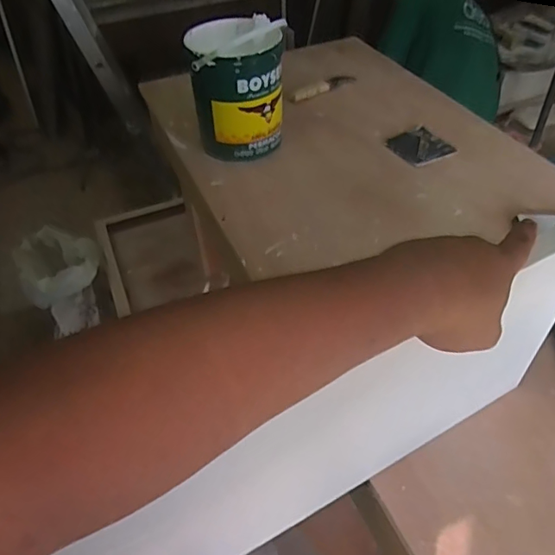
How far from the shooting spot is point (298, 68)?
115.5 centimetres

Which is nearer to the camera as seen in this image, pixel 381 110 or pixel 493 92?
pixel 381 110

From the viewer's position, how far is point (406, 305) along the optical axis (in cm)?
27.6

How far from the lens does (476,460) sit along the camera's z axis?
0.52 m

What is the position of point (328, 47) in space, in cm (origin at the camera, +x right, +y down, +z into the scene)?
(13.4, -60.5, 128.7)

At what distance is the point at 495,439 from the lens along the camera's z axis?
536mm

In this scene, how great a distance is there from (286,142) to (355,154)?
13.8cm

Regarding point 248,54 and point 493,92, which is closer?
point 248,54

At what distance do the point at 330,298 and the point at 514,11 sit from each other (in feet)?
7.49

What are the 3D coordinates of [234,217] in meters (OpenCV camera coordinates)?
(-0.072, -0.099, 0.813)

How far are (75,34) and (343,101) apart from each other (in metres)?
1.02

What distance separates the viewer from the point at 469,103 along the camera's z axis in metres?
1.64

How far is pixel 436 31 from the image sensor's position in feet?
4.91

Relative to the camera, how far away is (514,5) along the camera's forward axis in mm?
2010

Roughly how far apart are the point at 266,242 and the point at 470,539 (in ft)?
1.55

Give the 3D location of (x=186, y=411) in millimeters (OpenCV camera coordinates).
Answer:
(-39, 56, 206)

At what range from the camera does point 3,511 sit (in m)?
0.16

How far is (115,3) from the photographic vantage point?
192.0 cm

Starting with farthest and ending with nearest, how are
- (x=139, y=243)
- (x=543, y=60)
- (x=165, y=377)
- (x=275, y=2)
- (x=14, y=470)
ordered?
(x=275, y=2), (x=543, y=60), (x=139, y=243), (x=165, y=377), (x=14, y=470)

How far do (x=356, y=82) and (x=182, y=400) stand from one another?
3.499 ft

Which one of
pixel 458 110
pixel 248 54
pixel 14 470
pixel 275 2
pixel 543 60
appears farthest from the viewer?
pixel 275 2

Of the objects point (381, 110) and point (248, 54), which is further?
point (381, 110)

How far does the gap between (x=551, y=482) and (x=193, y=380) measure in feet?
1.52
